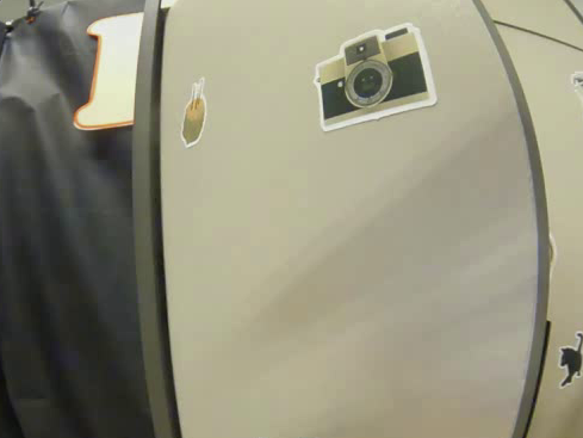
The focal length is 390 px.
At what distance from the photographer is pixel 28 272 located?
0.521 metres

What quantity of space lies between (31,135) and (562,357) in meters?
0.829

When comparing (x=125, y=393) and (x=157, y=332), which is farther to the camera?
(x=125, y=393)

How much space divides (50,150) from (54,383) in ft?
1.531

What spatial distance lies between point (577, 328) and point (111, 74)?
790 millimetres

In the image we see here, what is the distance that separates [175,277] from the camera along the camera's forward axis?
0.245m

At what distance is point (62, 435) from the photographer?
481 millimetres

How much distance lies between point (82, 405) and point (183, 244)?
0.519 metres

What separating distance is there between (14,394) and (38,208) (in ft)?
1.226

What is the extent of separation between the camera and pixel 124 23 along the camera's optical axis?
624 millimetres

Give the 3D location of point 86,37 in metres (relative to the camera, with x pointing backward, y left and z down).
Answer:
(-0.627, 0.392, -0.455)

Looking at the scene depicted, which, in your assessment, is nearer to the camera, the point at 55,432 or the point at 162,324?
the point at 162,324

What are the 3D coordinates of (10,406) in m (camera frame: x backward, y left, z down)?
(-0.445, 0.484, 0.338)

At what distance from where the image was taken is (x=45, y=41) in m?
0.619

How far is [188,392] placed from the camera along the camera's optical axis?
229mm

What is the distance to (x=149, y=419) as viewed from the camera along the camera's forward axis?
21.02 inches

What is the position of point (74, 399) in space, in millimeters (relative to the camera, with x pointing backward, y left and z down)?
(-507, 374, 336)

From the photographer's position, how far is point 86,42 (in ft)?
2.050

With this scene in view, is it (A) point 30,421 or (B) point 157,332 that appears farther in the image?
(A) point 30,421

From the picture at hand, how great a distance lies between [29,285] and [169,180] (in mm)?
458

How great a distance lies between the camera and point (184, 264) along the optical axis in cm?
23.7
